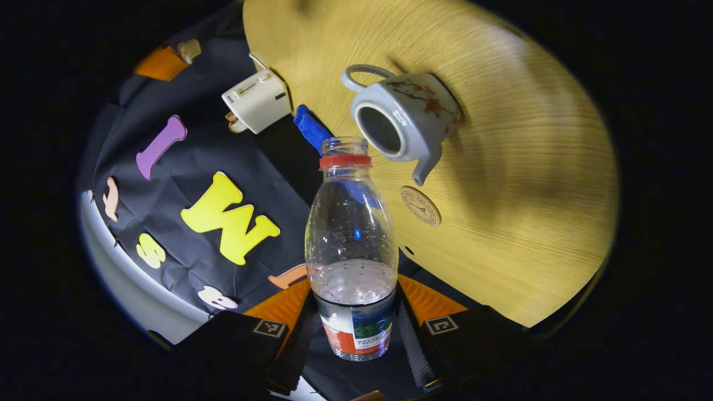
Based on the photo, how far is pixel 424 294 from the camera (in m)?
0.095

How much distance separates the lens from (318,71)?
0.859ft

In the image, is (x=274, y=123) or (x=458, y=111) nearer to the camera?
(x=458, y=111)

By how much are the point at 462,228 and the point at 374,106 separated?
0.285 m

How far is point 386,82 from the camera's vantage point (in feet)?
0.343

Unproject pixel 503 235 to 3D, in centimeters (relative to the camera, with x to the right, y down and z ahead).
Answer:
(22.0, 6.0, 19.7)

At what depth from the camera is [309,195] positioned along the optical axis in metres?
0.608

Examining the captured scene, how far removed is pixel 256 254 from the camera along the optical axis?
0.596 metres

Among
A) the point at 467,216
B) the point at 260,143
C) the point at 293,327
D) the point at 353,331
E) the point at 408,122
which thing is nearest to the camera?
the point at 293,327

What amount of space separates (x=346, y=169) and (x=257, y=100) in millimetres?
537

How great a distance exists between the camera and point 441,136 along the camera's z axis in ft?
0.410

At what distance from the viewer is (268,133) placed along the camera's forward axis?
0.524 metres

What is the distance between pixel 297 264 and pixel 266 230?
19.6 centimetres

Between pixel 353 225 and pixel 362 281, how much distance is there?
35mm

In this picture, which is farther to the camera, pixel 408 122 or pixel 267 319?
pixel 408 122

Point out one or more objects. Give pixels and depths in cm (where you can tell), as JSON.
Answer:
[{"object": "table", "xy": [522, 182]}, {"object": "bottle", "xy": [351, 244], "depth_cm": 8.8}, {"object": "open teapot", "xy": [403, 123], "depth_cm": 11.7}]

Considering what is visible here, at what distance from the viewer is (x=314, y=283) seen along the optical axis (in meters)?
0.093

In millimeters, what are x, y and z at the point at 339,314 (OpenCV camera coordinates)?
(-10, 76, 85)
